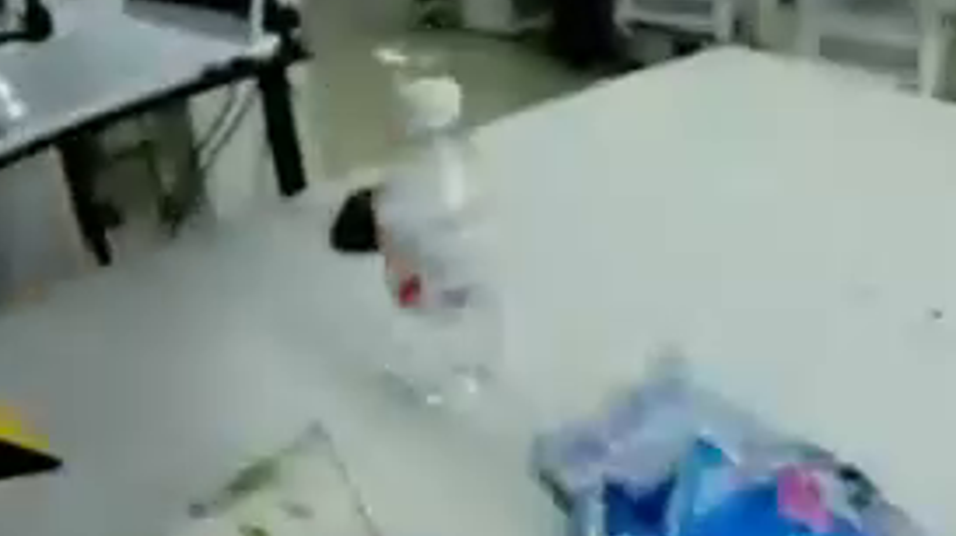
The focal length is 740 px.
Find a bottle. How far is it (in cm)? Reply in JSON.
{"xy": [428, 211], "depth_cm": 35.4}
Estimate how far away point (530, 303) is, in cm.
50.2
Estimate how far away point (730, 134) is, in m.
0.778
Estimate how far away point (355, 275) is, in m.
0.543
